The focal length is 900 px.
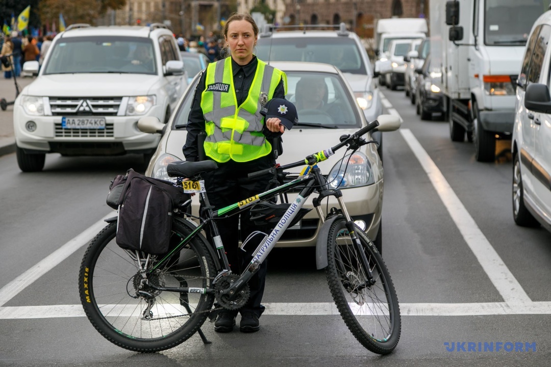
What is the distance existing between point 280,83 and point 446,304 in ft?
6.16

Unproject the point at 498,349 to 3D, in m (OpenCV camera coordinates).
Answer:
(1.20, 0.90, 4.85)

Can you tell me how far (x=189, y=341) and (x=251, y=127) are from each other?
1.27m

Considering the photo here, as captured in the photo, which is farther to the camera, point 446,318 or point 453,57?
point 453,57

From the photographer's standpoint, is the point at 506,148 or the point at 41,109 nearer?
the point at 41,109

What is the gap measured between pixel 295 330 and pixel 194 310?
732 mm

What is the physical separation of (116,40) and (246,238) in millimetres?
8899

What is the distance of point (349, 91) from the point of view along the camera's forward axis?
26.3ft

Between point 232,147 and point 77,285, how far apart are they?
2.06 meters

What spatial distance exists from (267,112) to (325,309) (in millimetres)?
1498

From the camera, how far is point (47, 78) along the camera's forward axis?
1257cm

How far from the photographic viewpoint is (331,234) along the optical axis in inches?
186

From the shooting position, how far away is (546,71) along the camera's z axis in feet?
24.7

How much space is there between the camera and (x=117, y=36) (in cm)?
1339

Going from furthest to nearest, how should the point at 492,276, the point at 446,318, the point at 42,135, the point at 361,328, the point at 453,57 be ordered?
the point at 453,57 → the point at 42,135 → the point at 492,276 → the point at 446,318 → the point at 361,328

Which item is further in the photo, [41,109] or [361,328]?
[41,109]

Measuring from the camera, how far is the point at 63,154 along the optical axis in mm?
12039

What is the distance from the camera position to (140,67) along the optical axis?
13055 millimetres

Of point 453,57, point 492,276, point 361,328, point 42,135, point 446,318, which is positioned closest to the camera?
point 361,328

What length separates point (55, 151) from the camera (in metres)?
12.0

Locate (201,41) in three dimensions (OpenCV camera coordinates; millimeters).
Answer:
(-4301, -8289, 52312)

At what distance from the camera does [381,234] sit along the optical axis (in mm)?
6934

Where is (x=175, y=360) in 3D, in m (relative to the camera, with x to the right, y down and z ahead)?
(-0.53, 0.94, 4.76)
